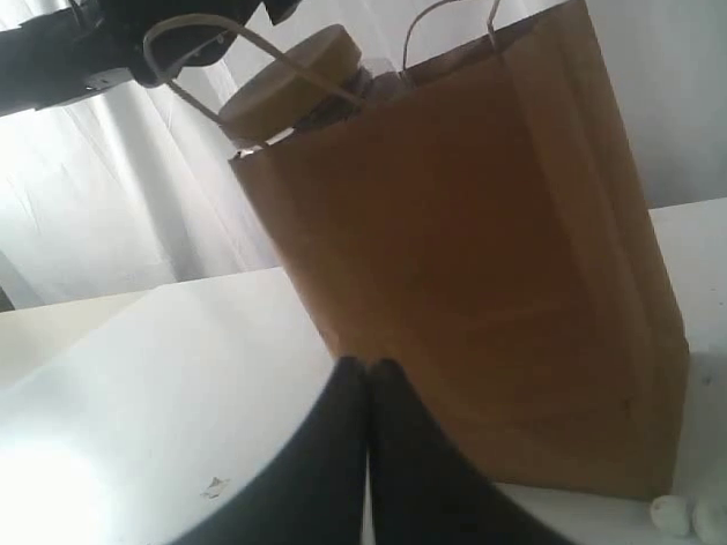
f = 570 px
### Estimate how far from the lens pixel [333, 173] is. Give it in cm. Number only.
30.1

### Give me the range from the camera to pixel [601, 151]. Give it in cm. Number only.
32.2

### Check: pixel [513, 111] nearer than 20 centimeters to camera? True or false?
False

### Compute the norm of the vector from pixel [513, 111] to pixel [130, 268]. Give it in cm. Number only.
166.2

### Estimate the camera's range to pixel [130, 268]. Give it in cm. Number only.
172.9

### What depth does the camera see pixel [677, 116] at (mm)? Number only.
669

